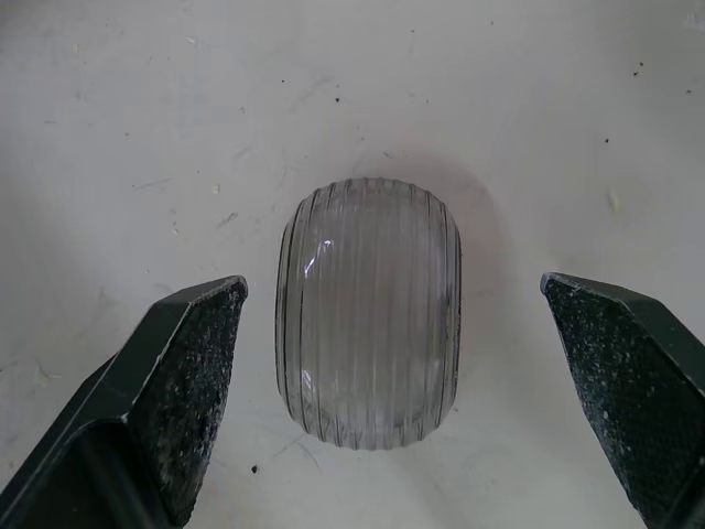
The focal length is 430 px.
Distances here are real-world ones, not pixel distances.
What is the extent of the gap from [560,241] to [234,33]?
107 millimetres

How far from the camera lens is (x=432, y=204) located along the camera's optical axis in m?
0.103

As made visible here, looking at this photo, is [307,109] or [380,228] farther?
[307,109]

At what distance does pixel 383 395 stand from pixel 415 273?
0.090 ft

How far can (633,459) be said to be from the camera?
0.232 ft

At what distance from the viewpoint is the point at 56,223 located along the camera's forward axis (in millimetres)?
125

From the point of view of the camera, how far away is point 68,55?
0.412 feet

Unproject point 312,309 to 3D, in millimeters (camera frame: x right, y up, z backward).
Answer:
(-9, -10, -96)

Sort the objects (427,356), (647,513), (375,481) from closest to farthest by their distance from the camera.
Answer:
(647,513) < (427,356) < (375,481)

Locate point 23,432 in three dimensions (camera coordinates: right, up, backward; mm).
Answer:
(-97, -50, -126)

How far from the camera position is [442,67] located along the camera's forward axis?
11.7cm

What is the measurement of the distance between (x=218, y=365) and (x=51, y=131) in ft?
0.313

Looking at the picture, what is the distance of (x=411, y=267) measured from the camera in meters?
0.095

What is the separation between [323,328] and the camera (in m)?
0.096

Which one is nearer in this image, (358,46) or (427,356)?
(427,356)

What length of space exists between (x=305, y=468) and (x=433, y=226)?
0.074 meters

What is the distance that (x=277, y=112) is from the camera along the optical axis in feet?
0.397
